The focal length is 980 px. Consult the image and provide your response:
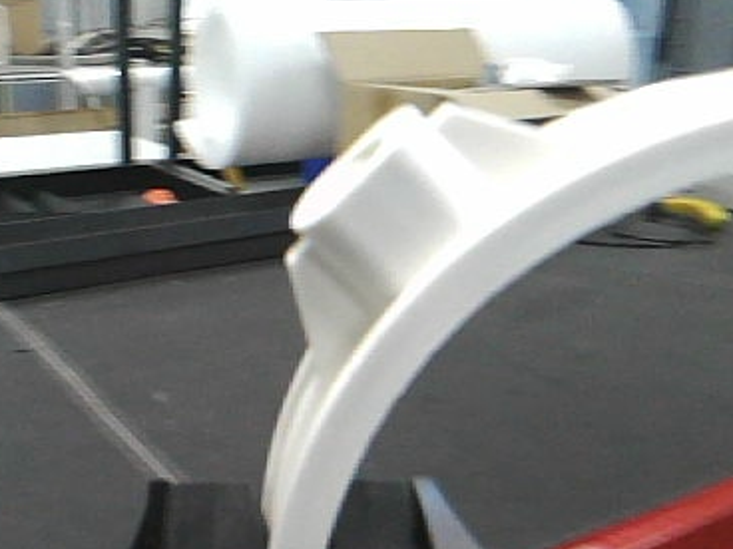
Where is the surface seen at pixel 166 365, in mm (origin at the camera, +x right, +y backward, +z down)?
(-235, -1150, 107)

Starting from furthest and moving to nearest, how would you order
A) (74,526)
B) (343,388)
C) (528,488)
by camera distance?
1. (528,488)
2. (74,526)
3. (343,388)

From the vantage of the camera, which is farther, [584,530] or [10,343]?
[10,343]

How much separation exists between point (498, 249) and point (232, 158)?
197.4 cm

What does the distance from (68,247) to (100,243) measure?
0.046m

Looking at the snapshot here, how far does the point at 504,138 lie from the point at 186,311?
1257 millimetres

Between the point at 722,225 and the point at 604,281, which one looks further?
the point at 722,225

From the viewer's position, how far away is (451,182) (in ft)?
0.341

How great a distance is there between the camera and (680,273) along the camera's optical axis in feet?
5.176

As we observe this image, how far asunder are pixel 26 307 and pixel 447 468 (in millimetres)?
702

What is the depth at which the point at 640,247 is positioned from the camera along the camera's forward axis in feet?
5.630

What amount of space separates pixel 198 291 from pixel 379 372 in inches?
53.08

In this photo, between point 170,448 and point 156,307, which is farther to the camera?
point 156,307

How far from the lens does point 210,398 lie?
1061 millimetres

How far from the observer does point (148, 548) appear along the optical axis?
10.4 cm

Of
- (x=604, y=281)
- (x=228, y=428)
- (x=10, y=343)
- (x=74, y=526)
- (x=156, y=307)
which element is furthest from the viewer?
(x=604, y=281)

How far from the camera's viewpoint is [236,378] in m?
1.117

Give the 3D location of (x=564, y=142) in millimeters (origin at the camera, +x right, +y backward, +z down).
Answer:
(21, -107, -14)

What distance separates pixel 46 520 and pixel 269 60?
1320mm

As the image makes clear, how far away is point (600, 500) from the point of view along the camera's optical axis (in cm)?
89.1

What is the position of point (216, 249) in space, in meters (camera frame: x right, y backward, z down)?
(-0.237, -1.548, -0.040)

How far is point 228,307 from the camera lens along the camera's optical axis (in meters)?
1.360

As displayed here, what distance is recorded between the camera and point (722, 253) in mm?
1689
